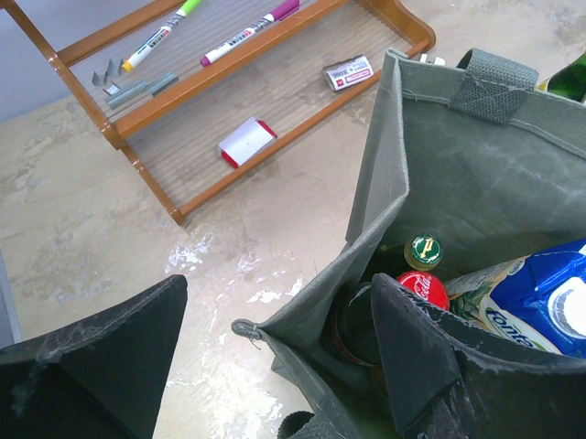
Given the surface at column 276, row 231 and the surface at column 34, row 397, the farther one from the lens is the surface at column 276, row 231.
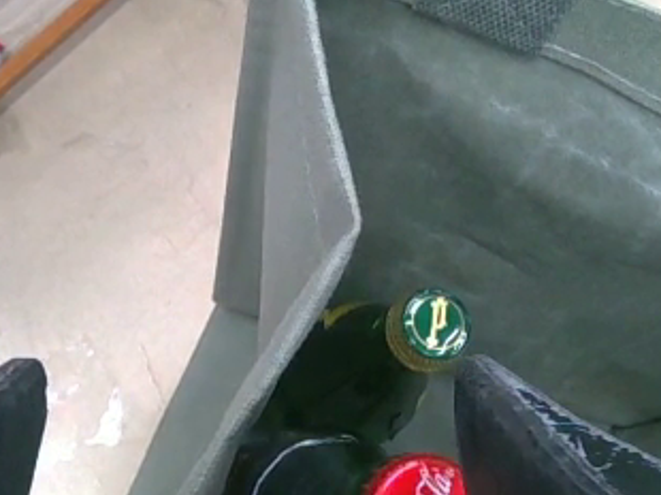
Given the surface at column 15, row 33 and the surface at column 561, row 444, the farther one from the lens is the surface at column 15, row 33.
